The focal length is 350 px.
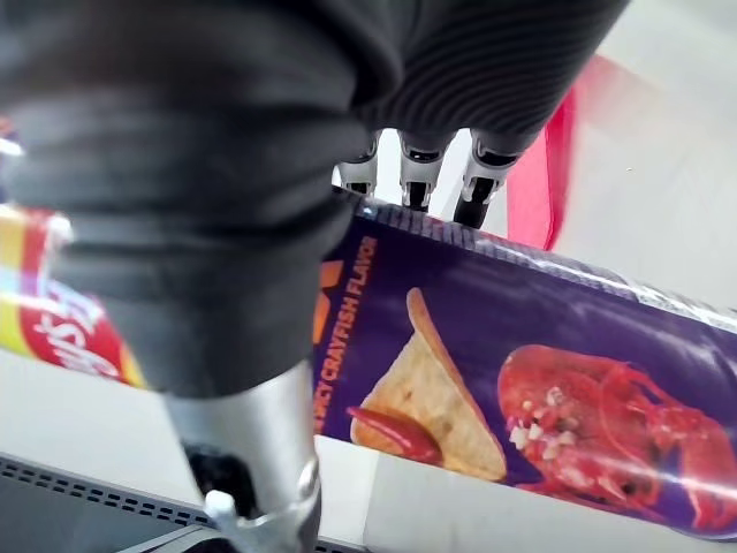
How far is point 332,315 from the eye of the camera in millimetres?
75

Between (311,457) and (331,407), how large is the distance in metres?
0.011

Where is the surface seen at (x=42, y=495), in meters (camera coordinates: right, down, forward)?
(-0.495, 0.320, 0.532)

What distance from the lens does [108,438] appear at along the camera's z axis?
58.1 centimetres

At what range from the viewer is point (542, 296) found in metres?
0.080

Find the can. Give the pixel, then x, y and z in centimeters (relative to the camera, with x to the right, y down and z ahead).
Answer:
(518,380), at (3.3, 1.9, 7.3)

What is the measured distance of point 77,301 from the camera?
0.214 ft

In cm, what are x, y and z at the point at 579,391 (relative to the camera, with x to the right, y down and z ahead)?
(4.6, 2.1, 7.3)

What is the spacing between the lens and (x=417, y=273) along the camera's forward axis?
0.076m

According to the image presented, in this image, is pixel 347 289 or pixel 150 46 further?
pixel 347 289

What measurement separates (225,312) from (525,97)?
70mm

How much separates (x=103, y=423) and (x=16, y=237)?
0.681 metres

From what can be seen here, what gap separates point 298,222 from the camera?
0.052 metres

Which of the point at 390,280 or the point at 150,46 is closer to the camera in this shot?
the point at 150,46

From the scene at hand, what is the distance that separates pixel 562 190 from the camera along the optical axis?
240 millimetres

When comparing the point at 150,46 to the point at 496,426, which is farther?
the point at 496,426

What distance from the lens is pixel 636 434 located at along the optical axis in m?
0.073

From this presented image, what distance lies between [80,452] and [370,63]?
75.7 cm
